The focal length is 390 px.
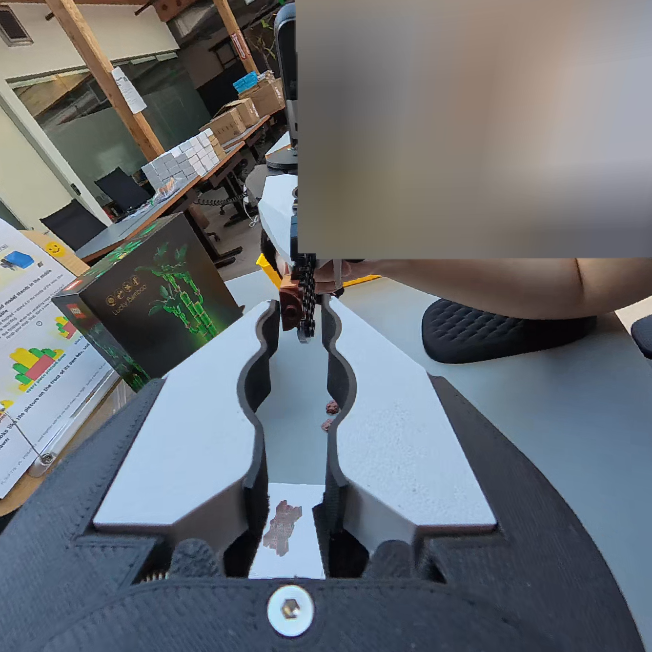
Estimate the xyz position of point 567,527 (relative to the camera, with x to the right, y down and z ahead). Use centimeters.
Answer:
(3.9, 3.2, 6.5)

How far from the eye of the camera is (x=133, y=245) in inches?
18.71

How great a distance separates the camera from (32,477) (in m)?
0.40

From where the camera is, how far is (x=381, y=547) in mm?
60

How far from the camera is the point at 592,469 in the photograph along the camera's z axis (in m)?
0.33

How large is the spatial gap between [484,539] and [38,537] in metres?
0.07

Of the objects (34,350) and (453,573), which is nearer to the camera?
(453,573)

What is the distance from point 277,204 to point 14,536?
7.42 inches

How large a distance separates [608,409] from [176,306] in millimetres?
485

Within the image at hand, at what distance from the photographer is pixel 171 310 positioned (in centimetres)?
50.7

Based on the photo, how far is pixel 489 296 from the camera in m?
0.39

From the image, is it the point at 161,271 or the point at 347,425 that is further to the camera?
the point at 161,271

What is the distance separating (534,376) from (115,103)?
520.4 cm

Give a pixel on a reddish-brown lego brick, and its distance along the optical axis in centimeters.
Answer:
(291, 306), 14.8 centimeters

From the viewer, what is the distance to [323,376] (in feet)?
1.82

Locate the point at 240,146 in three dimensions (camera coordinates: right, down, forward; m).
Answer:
(-0.867, -1.792, 3.921)

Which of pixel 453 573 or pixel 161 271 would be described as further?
pixel 161 271

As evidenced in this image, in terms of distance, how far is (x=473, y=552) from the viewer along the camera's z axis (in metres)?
0.06
